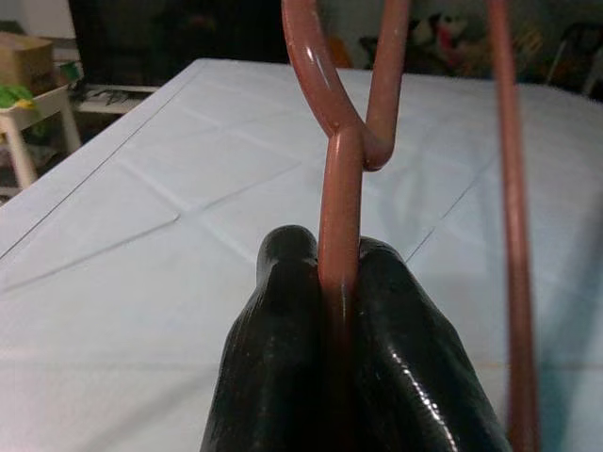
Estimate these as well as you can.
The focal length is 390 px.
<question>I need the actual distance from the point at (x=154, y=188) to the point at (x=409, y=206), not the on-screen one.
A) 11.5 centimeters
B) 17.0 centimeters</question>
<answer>B) 17.0 centimeters</answer>
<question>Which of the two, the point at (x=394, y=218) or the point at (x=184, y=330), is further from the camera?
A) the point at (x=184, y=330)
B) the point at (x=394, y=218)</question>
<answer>B) the point at (x=394, y=218)</answer>
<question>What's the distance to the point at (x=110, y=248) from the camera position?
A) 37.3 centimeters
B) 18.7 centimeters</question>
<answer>B) 18.7 centimeters</answer>
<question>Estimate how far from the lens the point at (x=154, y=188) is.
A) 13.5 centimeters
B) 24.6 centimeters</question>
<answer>B) 24.6 centimeters</answer>
